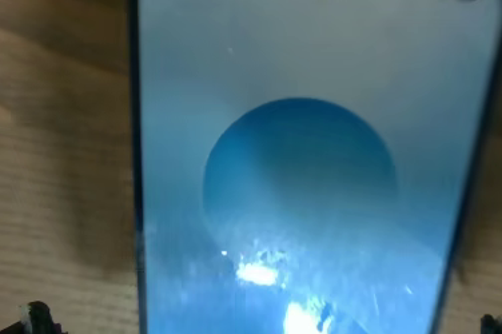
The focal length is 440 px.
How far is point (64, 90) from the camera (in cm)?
10.0
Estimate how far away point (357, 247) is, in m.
0.110
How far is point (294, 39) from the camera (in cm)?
9.4
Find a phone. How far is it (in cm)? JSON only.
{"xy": [315, 63], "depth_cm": 9.6}
